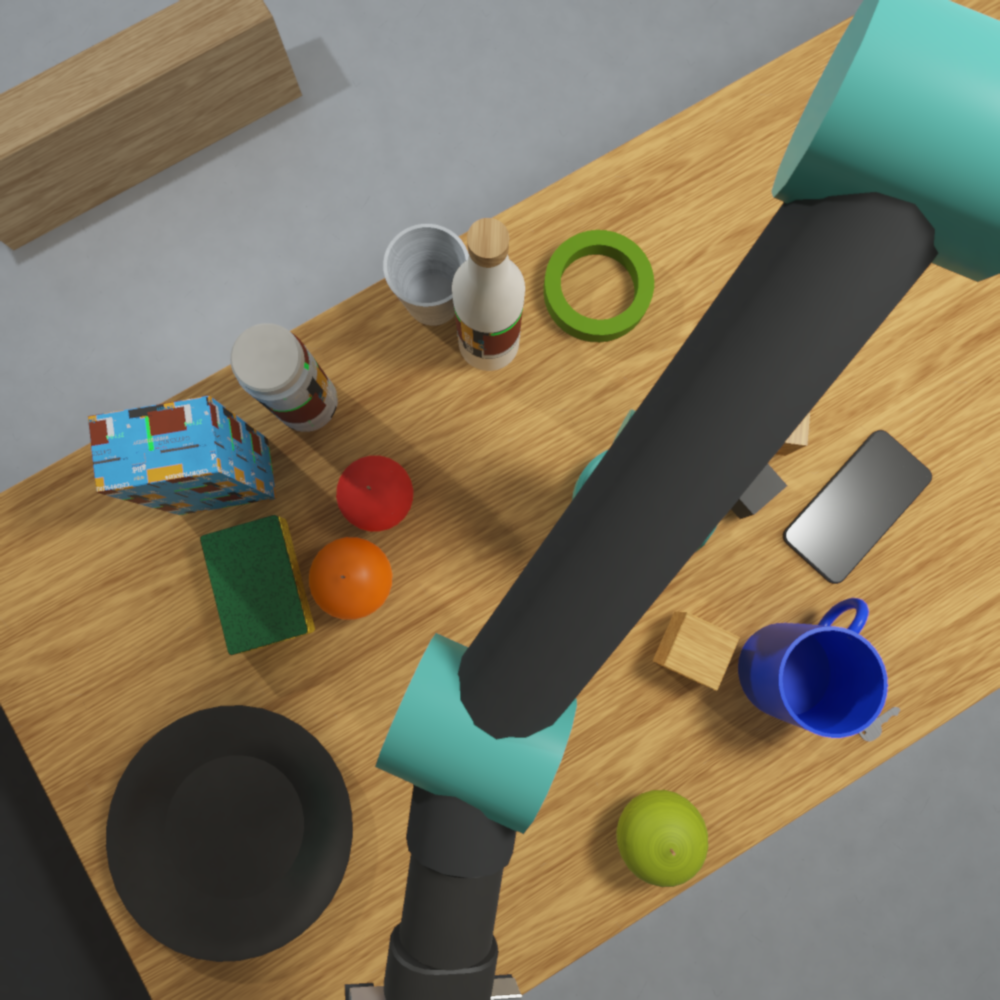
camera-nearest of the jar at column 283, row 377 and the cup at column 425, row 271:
the jar
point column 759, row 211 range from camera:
82 cm
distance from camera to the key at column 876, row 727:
76 cm
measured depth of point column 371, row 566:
71 cm
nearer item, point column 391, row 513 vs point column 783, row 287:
point column 783, row 287
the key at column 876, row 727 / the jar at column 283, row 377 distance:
62 cm
